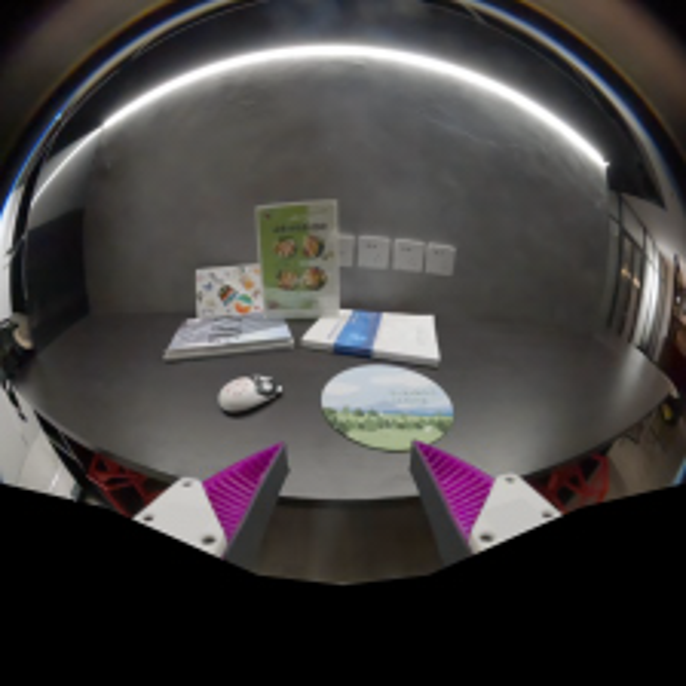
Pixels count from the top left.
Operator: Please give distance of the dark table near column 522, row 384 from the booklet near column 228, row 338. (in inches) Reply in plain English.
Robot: The distance separating the dark table near column 522, row 384 and the booklet near column 228, row 338 is roughly 26.5 in.
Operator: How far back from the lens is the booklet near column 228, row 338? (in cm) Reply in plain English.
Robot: The z-distance from the camera to the booklet near column 228, row 338 is 58.9 cm.
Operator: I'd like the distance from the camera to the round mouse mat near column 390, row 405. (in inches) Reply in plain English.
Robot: From where the picture was taken, the round mouse mat near column 390, row 405 is about 16.4 in away.
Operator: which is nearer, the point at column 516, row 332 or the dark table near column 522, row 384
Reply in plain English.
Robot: Weighing the point at column 516, row 332 against the dark table near column 522, row 384 for camera distance, the nearer is the dark table near column 522, row 384.
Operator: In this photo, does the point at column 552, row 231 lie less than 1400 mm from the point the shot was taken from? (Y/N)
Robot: Y.
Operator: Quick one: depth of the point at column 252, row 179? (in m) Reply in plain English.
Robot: The distance between the lens and the point at column 252, row 179 is 0.631 m.
